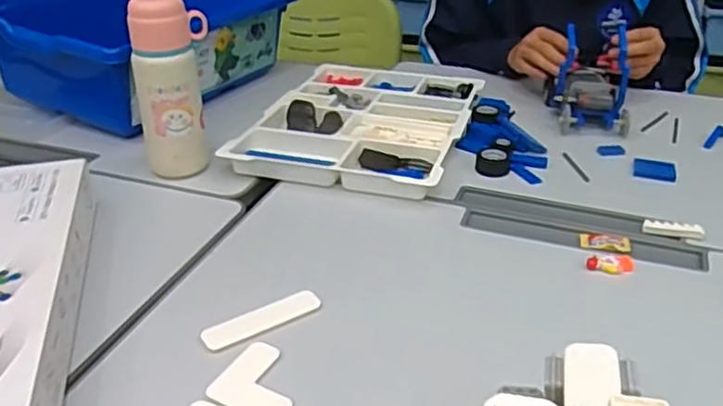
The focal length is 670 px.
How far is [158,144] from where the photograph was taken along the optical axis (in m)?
0.792

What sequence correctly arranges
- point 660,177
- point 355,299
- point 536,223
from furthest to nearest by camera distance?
point 660,177, point 536,223, point 355,299

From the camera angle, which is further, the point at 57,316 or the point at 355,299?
the point at 355,299

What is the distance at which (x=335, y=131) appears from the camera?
2.907 feet

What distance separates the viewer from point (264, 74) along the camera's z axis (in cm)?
115.2

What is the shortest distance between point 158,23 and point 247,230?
0.255 m

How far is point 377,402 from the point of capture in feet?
1.693

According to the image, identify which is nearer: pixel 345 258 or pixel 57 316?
pixel 57 316

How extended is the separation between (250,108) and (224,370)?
60.0 centimetres

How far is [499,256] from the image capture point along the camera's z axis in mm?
675

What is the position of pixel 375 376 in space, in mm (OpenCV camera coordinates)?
(11, 139, 536)

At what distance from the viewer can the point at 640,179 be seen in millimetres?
821

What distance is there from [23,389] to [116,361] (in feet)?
0.355

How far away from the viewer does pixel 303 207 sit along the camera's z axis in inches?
29.50

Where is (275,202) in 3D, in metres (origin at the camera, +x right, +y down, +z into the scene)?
(-0.097, -0.001, 0.761)

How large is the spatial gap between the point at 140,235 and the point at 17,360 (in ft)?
0.774

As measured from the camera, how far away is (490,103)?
0.982 metres

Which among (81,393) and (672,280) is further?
(672,280)

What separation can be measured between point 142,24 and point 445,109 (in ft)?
1.384

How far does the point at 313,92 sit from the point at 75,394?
608mm

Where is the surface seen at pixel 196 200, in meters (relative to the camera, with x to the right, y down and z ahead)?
(-0.182, -0.003, 0.744)

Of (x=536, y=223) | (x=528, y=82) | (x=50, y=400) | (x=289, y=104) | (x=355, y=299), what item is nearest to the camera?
(x=50, y=400)

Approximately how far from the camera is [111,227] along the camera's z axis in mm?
710
